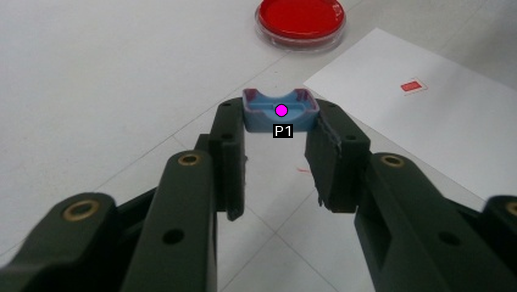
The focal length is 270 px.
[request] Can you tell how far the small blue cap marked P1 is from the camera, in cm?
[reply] Roughly 8.2 centimeters.
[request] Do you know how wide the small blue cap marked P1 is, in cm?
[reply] Roughly 1.1 centimeters.
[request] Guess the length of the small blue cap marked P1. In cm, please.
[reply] Roughly 2.3 centimeters.
